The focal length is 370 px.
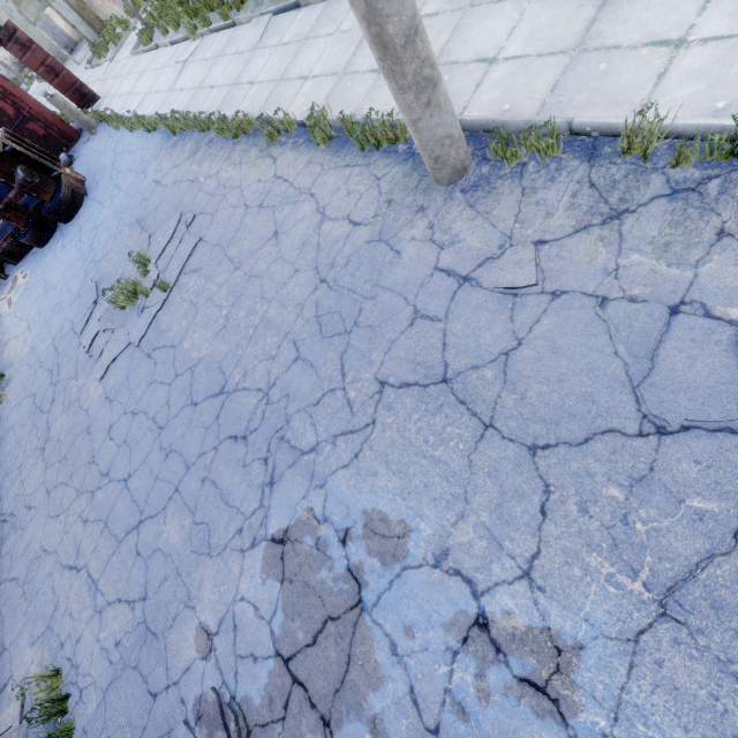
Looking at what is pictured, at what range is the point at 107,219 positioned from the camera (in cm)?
1018

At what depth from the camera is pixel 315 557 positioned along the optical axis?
3676 millimetres

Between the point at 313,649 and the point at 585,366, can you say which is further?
the point at 313,649

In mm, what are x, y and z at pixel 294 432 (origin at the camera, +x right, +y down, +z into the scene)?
(-874, 752, 4336)

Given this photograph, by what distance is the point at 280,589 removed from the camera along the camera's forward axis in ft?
12.3

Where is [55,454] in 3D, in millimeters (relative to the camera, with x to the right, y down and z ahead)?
(-6085, 1670, 7172)

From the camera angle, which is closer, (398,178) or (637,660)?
(637,660)

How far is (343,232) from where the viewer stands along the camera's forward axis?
16.6 ft

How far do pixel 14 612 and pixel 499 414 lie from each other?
8.37 meters

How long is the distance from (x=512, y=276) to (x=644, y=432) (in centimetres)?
172

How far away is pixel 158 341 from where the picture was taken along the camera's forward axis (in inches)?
260

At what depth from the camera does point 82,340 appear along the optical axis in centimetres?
827

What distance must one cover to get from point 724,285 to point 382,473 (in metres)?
3.12

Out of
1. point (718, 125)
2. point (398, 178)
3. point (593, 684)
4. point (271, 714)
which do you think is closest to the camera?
point (593, 684)

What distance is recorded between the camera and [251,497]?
171 inches

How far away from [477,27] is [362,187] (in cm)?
266

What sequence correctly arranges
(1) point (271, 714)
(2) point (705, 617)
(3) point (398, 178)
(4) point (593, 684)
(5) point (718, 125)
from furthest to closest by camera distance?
(3) point (398, 178) → (1) point (271, 714) → (5) point (718, 125) → (4) point (593, 684) → (2) point (705, 617)

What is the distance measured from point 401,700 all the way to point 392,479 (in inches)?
66.0

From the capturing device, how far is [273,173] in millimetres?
6516

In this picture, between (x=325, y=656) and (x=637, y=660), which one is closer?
(x=637, y=660)

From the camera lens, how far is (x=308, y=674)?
131 inches

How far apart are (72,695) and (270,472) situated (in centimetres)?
406

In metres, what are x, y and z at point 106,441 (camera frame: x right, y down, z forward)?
(-4.55, 1.25, 6.39)
